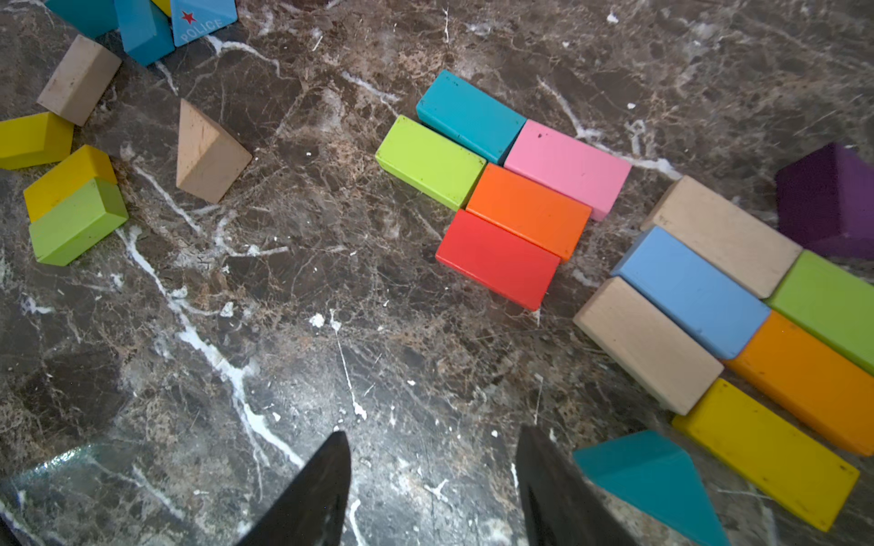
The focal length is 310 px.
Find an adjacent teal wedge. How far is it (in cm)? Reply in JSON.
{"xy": [647, 477], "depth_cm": 12.5}
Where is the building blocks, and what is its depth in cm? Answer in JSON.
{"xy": [515, 208], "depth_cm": 16.5}
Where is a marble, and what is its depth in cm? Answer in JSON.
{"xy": [331, 331], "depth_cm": 18.6}
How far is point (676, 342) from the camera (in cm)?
14.5
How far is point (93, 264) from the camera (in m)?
0.222
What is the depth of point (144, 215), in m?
0.222
